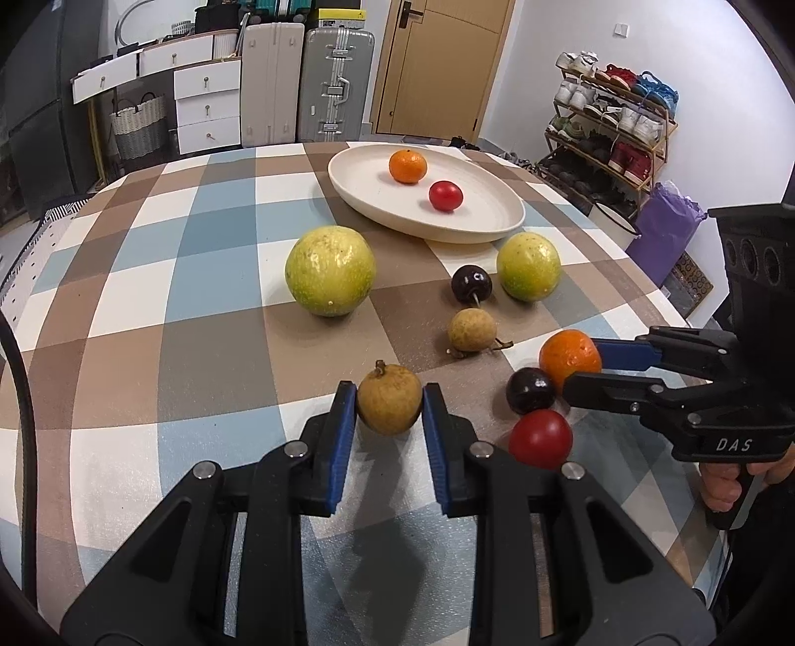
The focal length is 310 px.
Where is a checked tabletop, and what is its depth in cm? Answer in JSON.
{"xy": [149, 308], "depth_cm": 15.2}
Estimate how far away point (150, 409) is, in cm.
11.3
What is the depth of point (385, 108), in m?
1.831
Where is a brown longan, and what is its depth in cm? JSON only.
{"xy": [389, 405], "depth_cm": 10.9}
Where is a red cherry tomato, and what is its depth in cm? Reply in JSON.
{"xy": [446, 195], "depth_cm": 26.4}
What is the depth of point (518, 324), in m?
0.198
